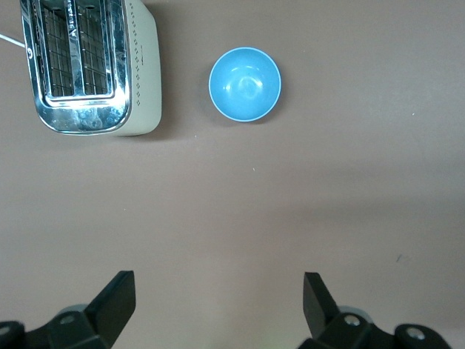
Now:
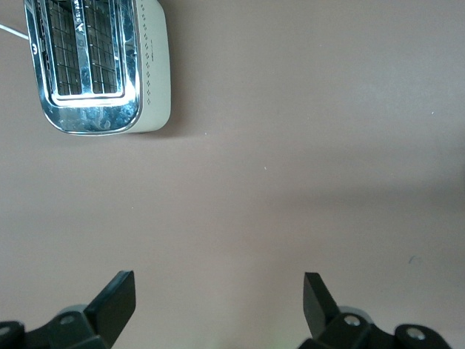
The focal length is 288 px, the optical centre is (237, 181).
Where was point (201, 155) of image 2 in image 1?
[191, 157]
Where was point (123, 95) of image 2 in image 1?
[113, 96]
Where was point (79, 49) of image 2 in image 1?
[72, 53]
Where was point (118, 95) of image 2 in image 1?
[108, 96]
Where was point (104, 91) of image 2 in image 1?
[95, 93]
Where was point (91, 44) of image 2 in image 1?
[83, 49]
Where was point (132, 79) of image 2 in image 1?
[122, 81]
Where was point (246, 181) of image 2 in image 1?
[235, 181]
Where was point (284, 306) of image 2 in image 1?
[275, 306]
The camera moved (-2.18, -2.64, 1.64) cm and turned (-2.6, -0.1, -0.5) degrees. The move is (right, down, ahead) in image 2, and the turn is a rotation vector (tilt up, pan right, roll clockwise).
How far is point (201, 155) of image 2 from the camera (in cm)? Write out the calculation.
Match in image 1: (191, 157)
Lens distortion: small
Without the rotation = (191, 157) rotated by (2.6, 0.1, 0.5) degrees = (192, 143)
Parallax in y = 143 - 155 = -12 px
Pixels from centre = 143 - 181 = -38 px
Depth = (focal length * move down - pixels from centre * move ahead) / parallax = (288 * (-2.64) - (-38) * 1.64) / (-12) = (-760.32 - (-62.32)) / (-12) = -698 / (-12) = 58.2 cm
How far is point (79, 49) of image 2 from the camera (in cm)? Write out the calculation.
Match in image 1: (72, 53)
Lens distortion: small
Without the rotation = (72, 53) rotated by (2.6, 0.1, 0.5) degrees = (70, 36)
Parallax in y = 36 - 49 = -13 px
Pixels from centre = 36 - 181 = -145 px
Depth = (focal length * move down - pixels from centre * move ahead) / parallax = (288 * (-2.64) - (-145) * 1.64) / (-13) = (-760.32 - (-237.8)) / (-13) = -522.52 / (-13) = 40.2 cm
